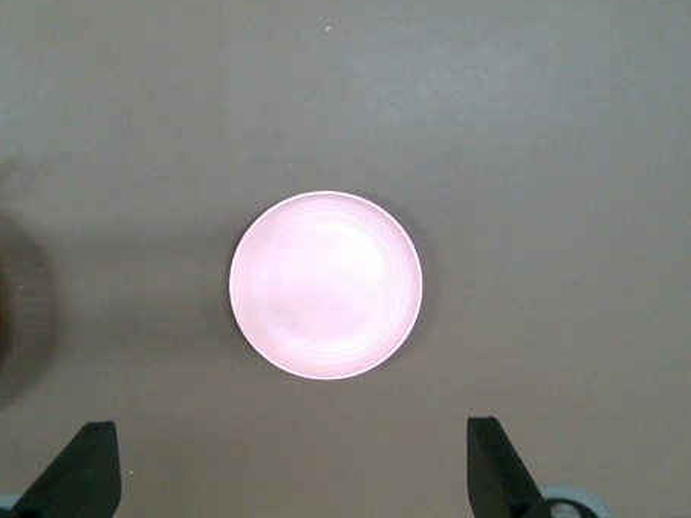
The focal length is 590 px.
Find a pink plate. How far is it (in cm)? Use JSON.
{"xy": [324, 283], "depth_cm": 61.5}
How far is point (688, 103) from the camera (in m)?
0.600
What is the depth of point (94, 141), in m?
0.611
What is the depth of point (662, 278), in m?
0.618
